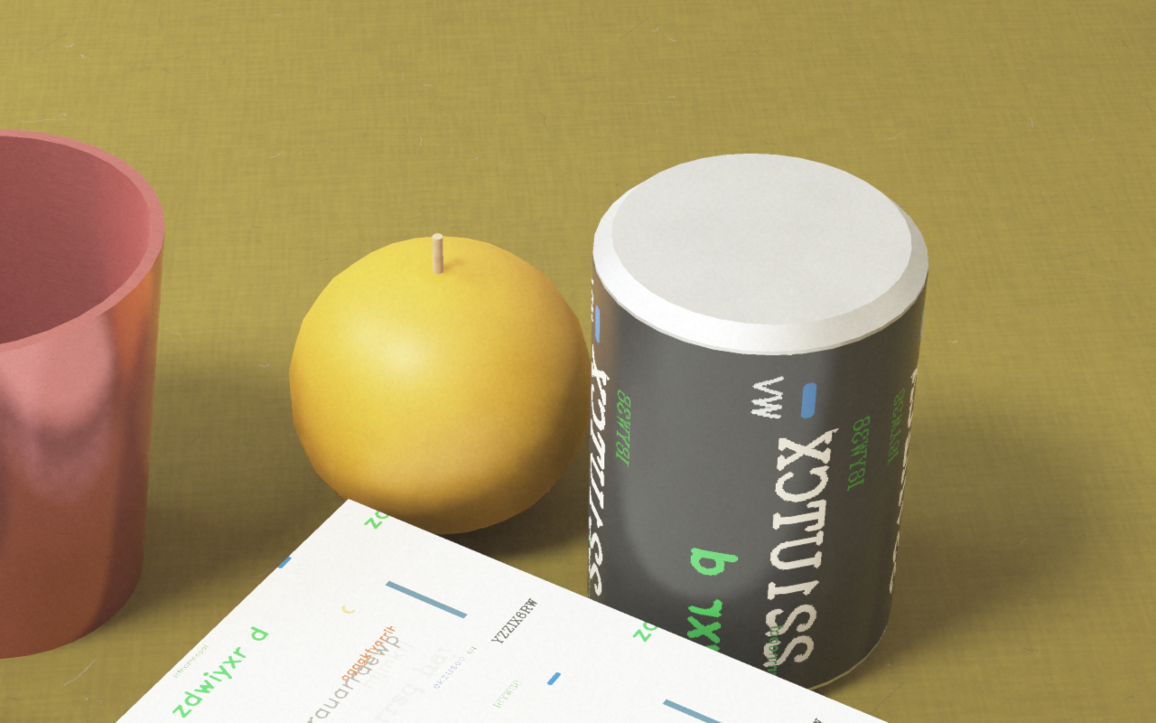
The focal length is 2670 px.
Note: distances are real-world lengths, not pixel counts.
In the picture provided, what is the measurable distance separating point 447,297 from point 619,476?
0.07 meters

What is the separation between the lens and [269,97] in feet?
2.75

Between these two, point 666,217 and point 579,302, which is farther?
point 579,302

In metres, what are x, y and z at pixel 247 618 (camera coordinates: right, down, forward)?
(-0.075, 0.059, 0.608)

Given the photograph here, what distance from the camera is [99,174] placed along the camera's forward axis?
0.63m

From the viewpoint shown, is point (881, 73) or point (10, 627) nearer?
point (10, 627)

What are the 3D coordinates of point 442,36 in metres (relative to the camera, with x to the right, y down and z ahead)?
(-0.044, -0.106, 0.869)

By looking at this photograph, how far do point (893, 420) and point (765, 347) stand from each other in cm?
4.6

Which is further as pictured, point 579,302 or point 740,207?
point 579,302

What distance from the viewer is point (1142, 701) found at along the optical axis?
2.064 ft

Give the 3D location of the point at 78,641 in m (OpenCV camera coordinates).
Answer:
(-0.120, 0.067, 0.642)

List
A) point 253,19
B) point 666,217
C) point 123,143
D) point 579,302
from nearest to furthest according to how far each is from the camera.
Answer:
point 666,217
point 579,302
point 123,143
point 253,19

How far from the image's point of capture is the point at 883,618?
2.086ft

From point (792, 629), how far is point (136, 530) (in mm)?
160

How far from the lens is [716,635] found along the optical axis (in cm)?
61.1

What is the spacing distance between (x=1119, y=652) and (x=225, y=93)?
34.8 centimetres

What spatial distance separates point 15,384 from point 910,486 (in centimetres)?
23.9

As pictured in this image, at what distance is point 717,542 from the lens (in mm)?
594

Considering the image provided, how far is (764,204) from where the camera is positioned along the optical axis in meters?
0.60

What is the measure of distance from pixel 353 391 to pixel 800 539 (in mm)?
115

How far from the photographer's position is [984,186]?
80.3 cm

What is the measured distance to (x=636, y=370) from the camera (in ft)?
1.90

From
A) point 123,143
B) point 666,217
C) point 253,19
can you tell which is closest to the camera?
point 666,217
